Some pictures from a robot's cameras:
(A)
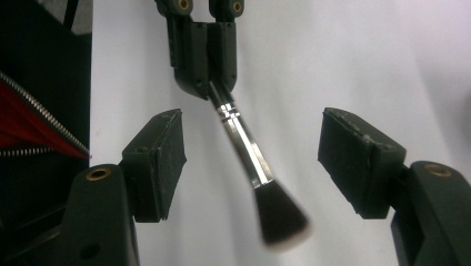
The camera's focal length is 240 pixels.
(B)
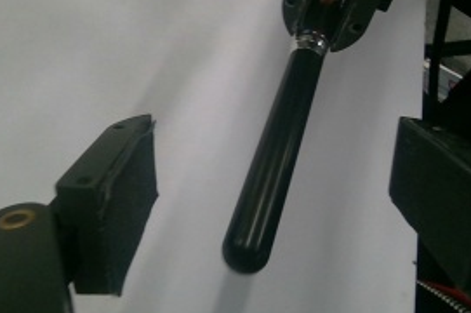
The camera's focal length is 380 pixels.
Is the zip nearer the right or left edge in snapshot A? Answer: left
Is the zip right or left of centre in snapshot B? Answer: right
